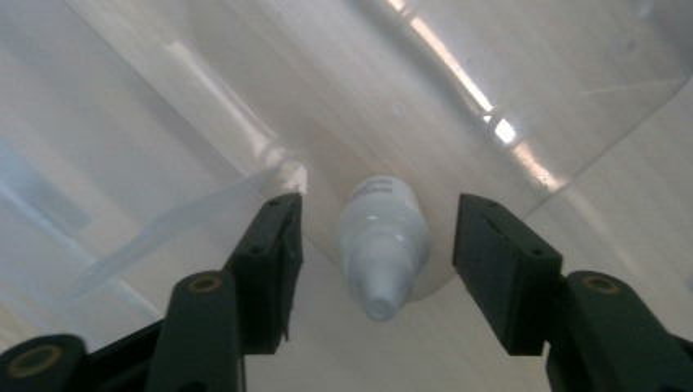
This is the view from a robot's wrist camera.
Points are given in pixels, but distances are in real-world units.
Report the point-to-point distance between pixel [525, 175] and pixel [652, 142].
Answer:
approximately 5.3 centimetres
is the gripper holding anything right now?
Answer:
nothing, the jaws are open
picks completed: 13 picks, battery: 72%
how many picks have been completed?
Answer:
13 picks have been completed.
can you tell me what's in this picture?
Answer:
a small white dropper bottle sits between two open black gripper jaws, with clear plastic and a pale surface around it.
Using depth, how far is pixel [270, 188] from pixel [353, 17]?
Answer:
approximately 8.1 centimetres
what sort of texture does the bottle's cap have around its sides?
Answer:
fine vertical ridges
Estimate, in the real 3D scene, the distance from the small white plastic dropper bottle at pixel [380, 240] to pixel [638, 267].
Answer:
approximately 14.6 centimetres
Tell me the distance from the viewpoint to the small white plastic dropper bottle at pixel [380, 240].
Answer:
approximately 8.6 centimetres
